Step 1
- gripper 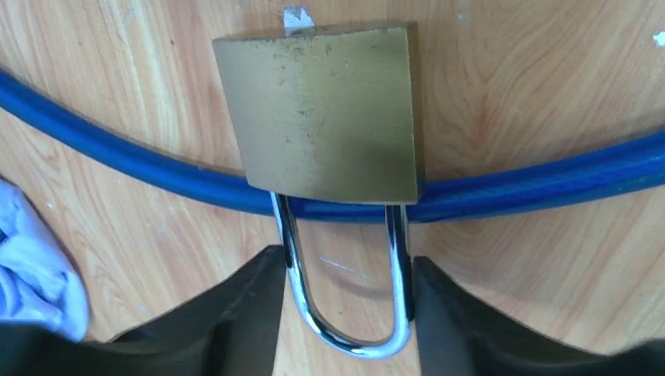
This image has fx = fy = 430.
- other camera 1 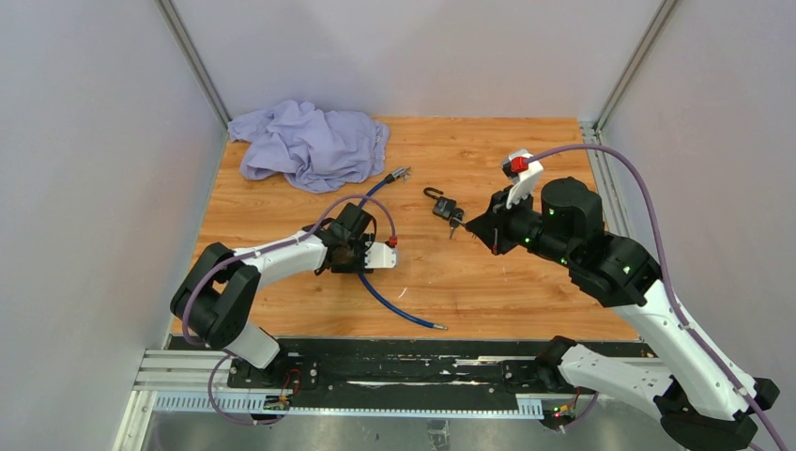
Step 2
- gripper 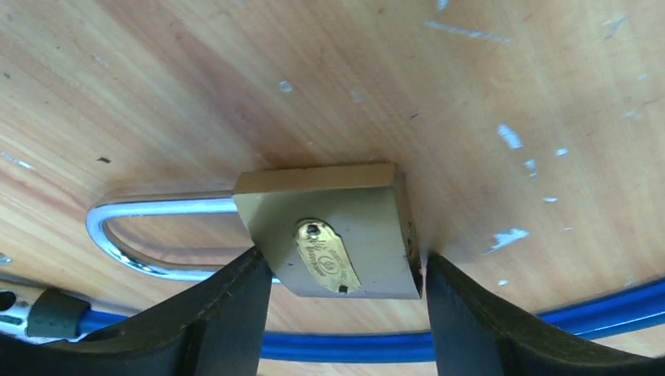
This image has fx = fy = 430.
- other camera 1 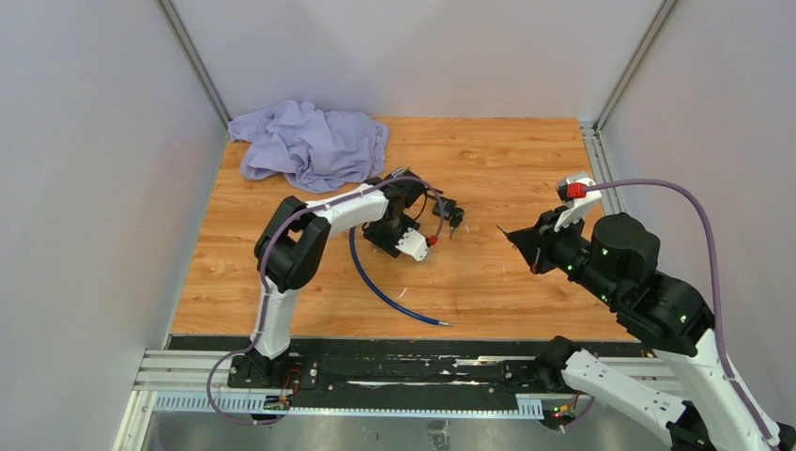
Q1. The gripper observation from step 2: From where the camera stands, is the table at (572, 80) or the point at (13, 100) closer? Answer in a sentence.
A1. In the comparison between the table at (572, 80) and the point at (13, 100), the closer to the camera is the table at (572, 80).

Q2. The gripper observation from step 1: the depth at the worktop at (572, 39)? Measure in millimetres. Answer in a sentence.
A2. The distance between the lens and the worktop at (572, 39) is 94 mm.

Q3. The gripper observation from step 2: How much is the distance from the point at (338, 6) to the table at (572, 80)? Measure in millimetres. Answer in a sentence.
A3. A straight line from the point at (338, 6) to the table at (572, 80) would be 50 mm long.

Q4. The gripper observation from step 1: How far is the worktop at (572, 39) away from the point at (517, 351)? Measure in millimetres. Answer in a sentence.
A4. The vector from the worktop at (572, 39) to the point at (517, 351) has a length of 69 mm.

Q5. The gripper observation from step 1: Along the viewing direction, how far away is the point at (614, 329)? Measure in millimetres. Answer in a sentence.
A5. Relative to the camera, the point at (614, 329) sits at a depth of 132 mm.

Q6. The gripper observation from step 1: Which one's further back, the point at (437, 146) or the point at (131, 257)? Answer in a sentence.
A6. Seen from the camera, of the point at (437, 146) and the point at (131, 257) the further one is the point at (131, 257).

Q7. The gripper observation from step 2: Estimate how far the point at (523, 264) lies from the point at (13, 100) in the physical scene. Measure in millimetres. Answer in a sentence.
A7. In the real scene, the point at (13, 100) and the point at (523, 264) are separated by 160 mm, point to point.

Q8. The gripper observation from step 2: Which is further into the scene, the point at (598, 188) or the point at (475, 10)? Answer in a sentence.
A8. As for the point at (598, 188) and the point at (475, 10), the farther away is the point at (598, 188).

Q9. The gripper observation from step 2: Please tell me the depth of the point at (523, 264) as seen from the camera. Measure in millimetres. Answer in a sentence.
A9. The z-distance from the camera to the point at (523, 264) is 141 mm.

